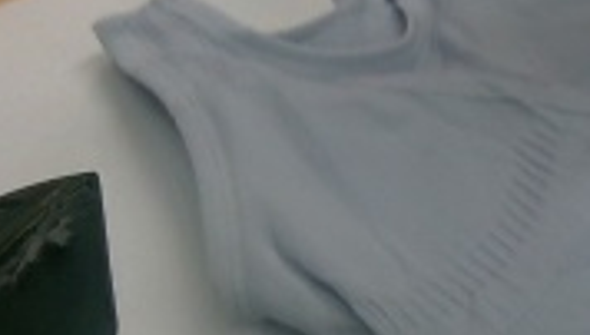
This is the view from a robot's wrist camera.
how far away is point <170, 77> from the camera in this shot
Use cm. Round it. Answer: 31 cm
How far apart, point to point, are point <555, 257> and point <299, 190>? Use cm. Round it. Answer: 9 cm
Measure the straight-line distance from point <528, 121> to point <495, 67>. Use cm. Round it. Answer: 6 cm
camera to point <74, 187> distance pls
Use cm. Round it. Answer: 9 cm
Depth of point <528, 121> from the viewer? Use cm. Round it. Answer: 27 cm
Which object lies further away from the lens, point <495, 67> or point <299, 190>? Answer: Point <495, 67>
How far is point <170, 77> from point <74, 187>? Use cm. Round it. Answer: 23 cm
